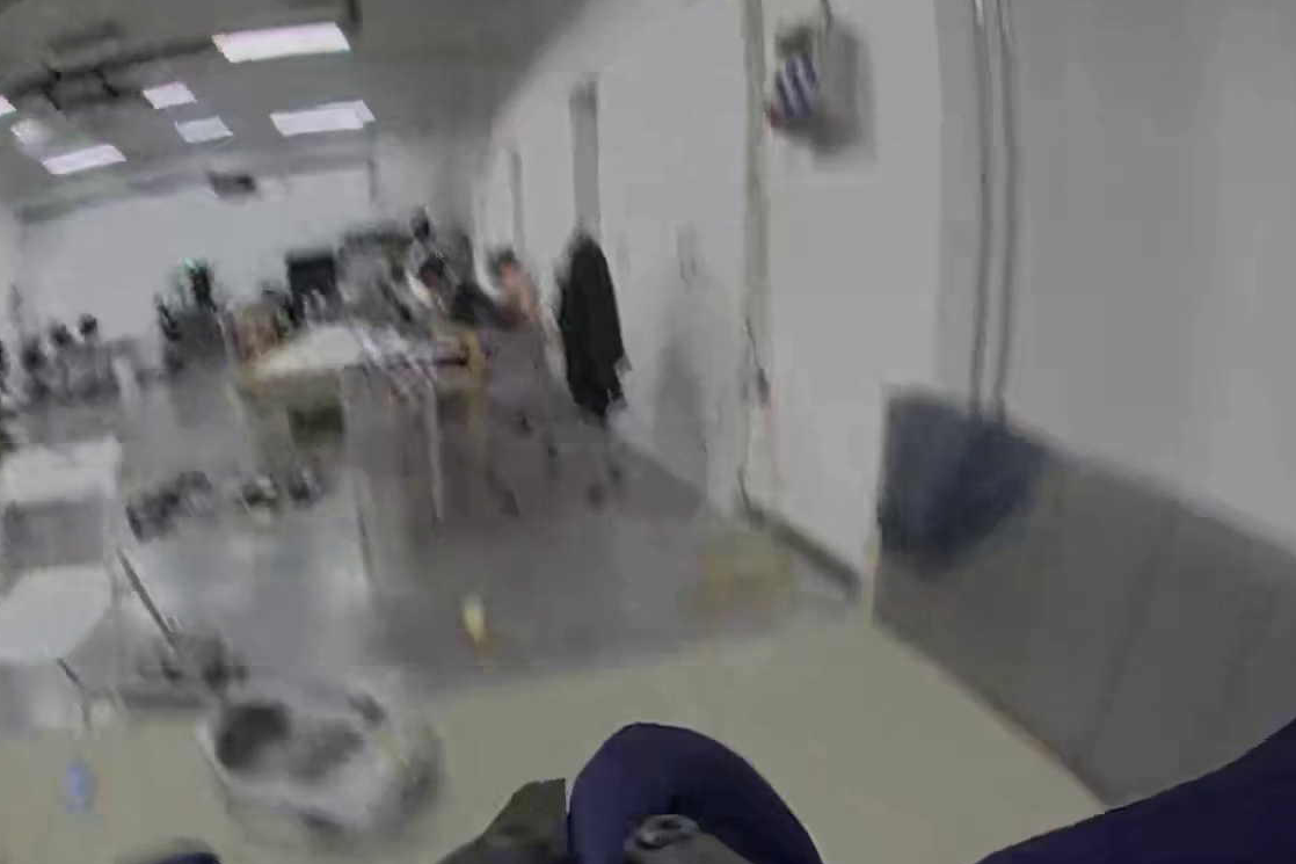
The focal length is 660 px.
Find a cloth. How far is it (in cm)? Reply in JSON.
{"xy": [589, 322], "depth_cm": 275.9}
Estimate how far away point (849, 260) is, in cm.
189.5
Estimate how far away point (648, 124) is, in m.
3.101
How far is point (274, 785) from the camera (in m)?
0.649
